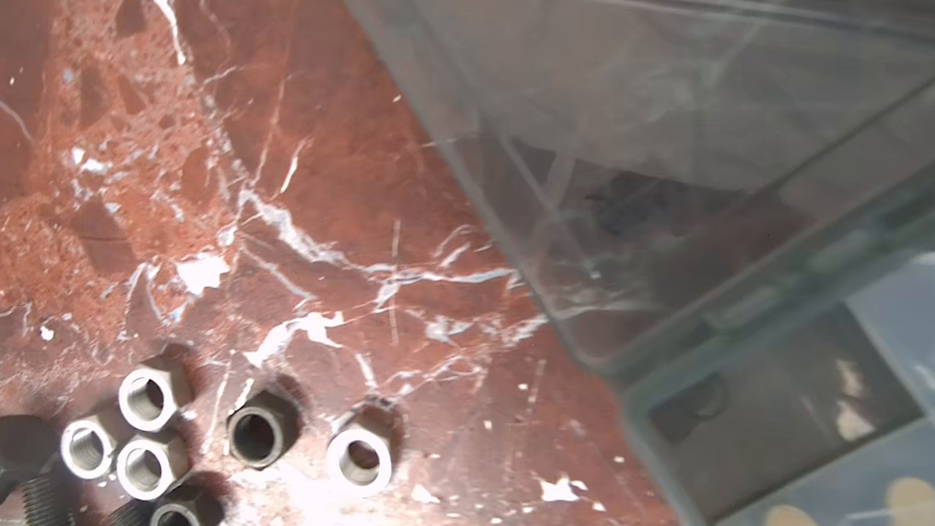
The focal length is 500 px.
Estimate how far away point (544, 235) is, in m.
0.176
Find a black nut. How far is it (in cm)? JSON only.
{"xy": [264, 423], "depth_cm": 19.8}
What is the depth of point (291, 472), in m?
0.201
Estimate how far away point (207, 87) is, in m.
0.197
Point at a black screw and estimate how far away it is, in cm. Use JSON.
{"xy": [17, 450], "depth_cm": 20.4}
